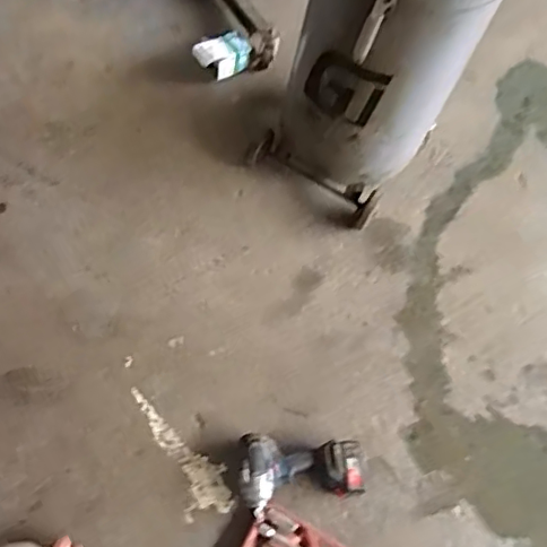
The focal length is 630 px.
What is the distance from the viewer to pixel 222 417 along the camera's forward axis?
57.30 inches

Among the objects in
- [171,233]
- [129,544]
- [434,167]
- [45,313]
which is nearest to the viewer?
[129,544]

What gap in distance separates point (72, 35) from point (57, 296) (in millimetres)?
889

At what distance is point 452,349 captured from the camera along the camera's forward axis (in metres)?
1.634

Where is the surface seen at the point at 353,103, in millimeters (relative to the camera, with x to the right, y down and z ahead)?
(169, -374, 1467)

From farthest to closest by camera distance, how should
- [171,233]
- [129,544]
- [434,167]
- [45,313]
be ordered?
[434,167]
[171,233]
[45,313]
[129,544]

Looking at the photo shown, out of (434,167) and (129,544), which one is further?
(434,167)

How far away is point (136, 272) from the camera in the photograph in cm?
159.3

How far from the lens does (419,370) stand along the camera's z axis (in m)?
1.594

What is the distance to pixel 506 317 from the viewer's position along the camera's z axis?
1.695m

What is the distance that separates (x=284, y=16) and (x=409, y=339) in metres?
1.300

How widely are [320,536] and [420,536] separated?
0.230m

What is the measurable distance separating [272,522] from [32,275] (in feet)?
2.788

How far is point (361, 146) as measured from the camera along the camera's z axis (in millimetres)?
1558

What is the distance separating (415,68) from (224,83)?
702 millimetres

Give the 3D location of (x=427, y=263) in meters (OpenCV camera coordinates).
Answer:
(0.399, -0.020, 1.743)

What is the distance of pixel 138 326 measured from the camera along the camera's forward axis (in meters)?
1.526

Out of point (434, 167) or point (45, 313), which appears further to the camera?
point (434, 167)

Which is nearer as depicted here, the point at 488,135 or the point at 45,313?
the point at 45,313

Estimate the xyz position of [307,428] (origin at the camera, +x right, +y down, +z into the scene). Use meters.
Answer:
(0.076, 0.365, 1.469)

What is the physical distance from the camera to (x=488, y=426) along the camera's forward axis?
1560mm

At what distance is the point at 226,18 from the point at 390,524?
154.5cm

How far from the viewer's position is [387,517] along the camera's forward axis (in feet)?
4.625
